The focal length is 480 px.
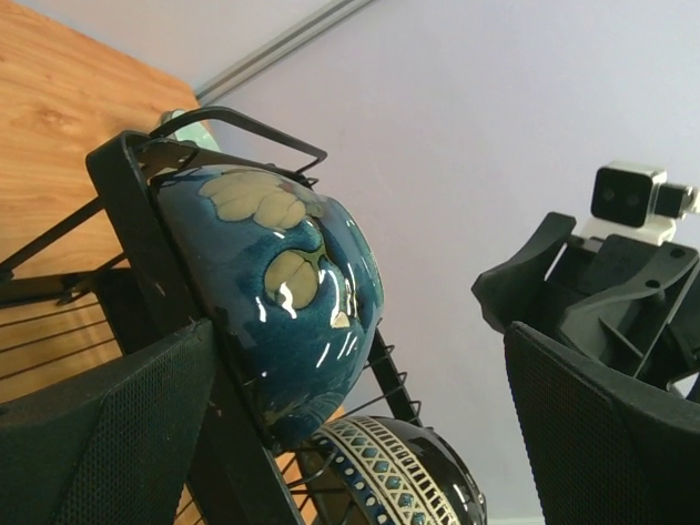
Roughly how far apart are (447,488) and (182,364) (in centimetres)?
13.3

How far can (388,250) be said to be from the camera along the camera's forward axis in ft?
2.852

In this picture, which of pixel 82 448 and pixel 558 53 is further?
pixel 558 53

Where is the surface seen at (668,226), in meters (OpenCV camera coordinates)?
(0.230, -0.026, 0.338)

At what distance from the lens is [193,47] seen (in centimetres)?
78.1

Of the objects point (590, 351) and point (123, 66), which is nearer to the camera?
point (590, 351)

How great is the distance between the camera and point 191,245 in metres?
0.151

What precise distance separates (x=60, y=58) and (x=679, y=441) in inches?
27.32

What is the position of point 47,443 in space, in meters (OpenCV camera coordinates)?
(-0.043, 0.026, 0.069)

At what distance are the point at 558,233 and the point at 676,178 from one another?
549mm

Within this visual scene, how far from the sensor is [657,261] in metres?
0.297

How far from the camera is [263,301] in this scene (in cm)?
14.9

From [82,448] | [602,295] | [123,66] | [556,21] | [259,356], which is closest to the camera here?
[82,448]

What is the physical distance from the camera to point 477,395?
85.4cm

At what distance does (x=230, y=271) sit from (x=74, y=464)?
0.257 feet

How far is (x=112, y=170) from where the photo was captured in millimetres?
171

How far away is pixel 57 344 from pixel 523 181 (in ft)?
2.302

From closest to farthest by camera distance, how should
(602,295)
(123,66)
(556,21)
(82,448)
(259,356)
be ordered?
(82,448)
(259,356)
(602,295)
(123,66)
(556,21)

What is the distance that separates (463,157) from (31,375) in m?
0.688

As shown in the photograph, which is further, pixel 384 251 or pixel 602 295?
pixel 384 251

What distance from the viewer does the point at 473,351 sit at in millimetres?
849

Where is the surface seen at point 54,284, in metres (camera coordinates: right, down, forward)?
(-0.221, 0.017, 0.361)

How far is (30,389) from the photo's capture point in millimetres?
360
